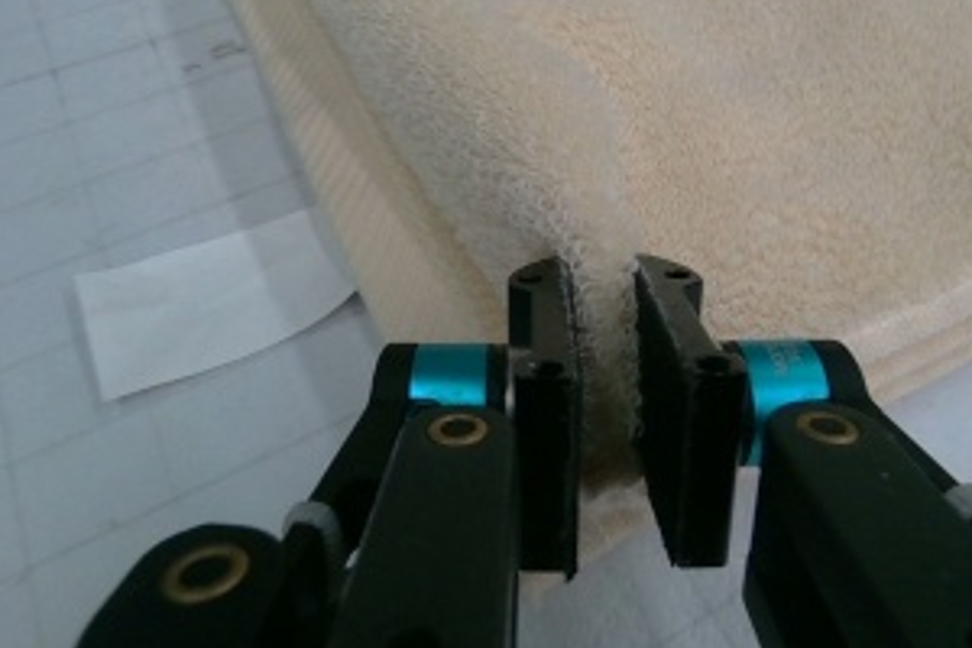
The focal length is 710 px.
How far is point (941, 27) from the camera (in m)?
0.17
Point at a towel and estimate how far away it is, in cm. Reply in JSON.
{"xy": [889, 111], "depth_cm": 15.2}
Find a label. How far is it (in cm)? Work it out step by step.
Pixel: (202, 319)
Edge pixels: (87, 339), (339, 267)
Size in the image = √((339 − 87)² + (339 − 267)²) = 262 px
True size ≈ 4.9 cm
Distance from the camera = focal length × true size / size in the image = 710 × 4.9 / 262 = 13.3 cm
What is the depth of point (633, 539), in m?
0.10
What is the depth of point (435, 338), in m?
0.12
